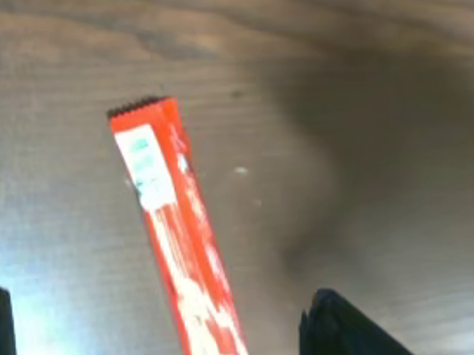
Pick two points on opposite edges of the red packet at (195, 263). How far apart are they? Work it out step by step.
Real size ~ 2.7 cm
Edge pixels: (163, 274), (218, 257)
Apparent size = sqrt((218 - 163)**2 + (274 - 257)**2) = 58 px
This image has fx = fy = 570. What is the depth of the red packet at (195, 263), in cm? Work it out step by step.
Depth = focal length * real size / apparent size = 570 * 2.7 / 58 = 26.5 cm
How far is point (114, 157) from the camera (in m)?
0.244
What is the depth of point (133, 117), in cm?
24.6
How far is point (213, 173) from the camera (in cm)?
26.2
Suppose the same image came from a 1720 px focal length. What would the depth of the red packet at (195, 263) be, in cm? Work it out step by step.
Depth = focal length * real size / apparent size = 1720 * 2.7 / 58 = 80.1 cm
